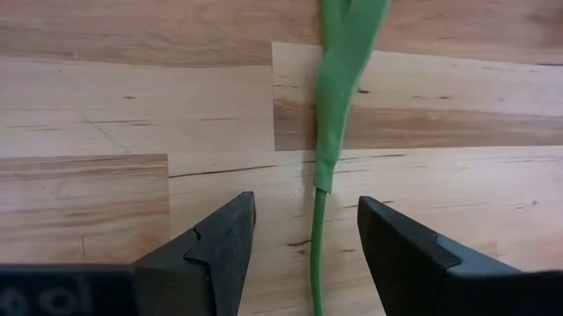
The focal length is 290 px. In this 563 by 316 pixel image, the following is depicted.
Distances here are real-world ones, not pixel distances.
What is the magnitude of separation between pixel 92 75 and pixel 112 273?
3.01 inches

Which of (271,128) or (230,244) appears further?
(271,128)

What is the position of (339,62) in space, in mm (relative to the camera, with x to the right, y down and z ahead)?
(21, -35, 103)

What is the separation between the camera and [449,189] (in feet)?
0.391

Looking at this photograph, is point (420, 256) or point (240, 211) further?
point (240, 211)

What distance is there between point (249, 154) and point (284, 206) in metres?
0.023

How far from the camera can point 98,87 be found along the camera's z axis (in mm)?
88

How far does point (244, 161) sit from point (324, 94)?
37 mm

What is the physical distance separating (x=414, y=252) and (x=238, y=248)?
4.8 centimetres

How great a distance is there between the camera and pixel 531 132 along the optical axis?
0.428 feet

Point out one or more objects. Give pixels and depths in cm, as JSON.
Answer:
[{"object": "green stem", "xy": [318, 254], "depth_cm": 10.2}]

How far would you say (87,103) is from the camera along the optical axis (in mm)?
87

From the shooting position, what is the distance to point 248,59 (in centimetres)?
9.9

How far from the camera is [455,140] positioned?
4.73 inches

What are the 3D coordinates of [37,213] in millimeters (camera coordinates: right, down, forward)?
(-73, 16, 84)

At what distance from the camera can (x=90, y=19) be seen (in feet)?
0.287

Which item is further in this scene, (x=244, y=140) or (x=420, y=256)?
(x=244, y=140)

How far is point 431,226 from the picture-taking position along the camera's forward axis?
4.60 inches
